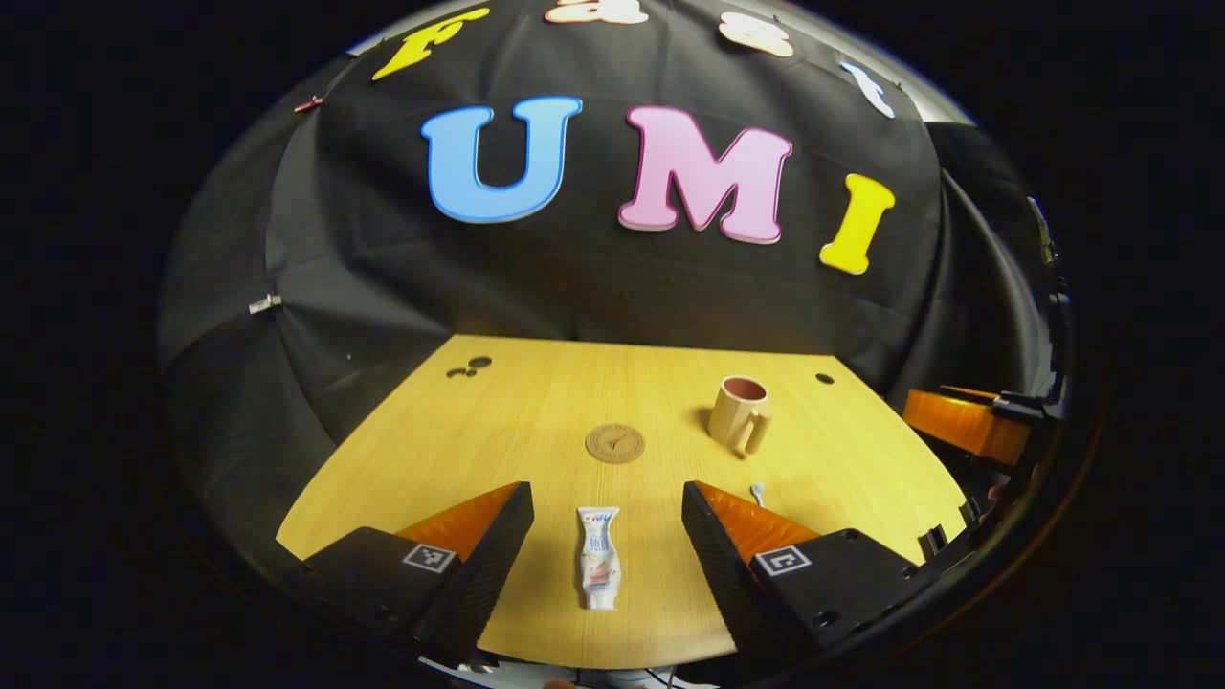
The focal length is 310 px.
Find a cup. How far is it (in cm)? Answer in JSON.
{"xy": [739, 412], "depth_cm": 41.4}
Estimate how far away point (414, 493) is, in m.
0.301
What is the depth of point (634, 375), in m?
0.639
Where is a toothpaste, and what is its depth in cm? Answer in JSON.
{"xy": [599, 570], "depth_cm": 22.2}
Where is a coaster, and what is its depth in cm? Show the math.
Pixel: (614, 443)
Endpoints: (584, 443), (644, 443)
Size in pixels = 644 - 584 = 60 px
Physical size ≈ 9.1 cm
Depth = focal length * physical size / size in pixels = 310 * 9.1 / 60 = 47.0 cm
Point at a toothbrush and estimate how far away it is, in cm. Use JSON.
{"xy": [757, 493], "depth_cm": 34.2}
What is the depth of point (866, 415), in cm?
47.6
